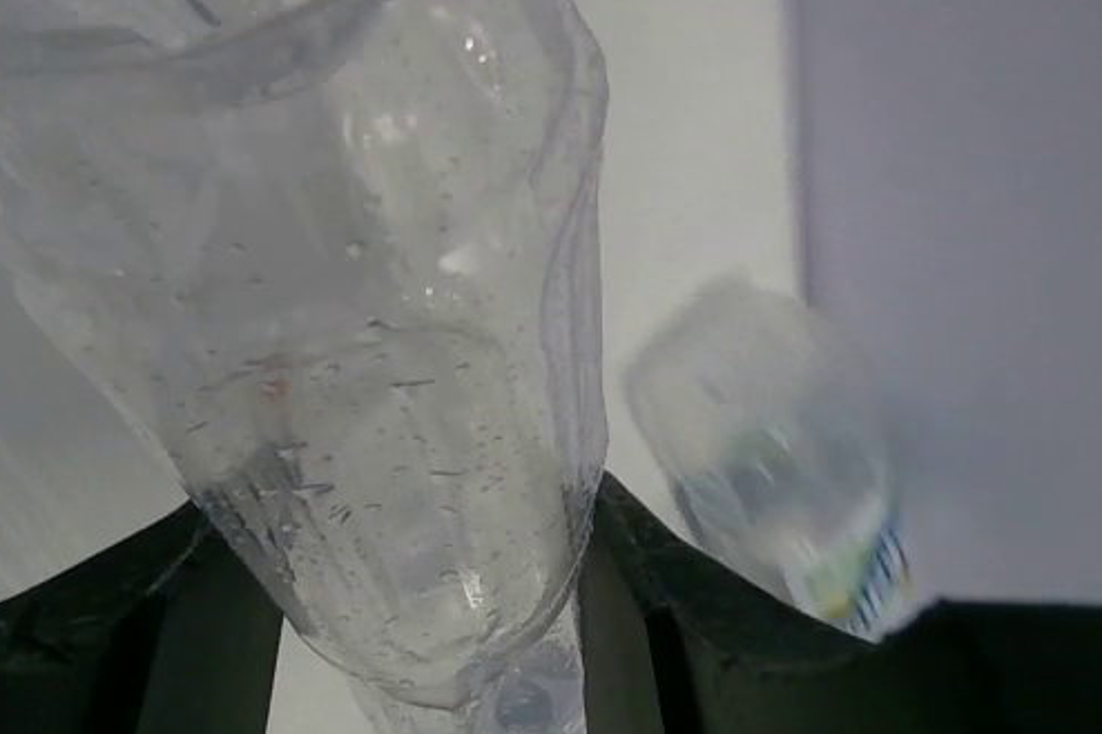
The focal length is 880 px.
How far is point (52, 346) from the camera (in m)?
0.19
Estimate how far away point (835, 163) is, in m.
0.29
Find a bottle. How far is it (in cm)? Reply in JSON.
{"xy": [755, 413], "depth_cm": 31.5}
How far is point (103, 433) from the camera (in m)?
0.20
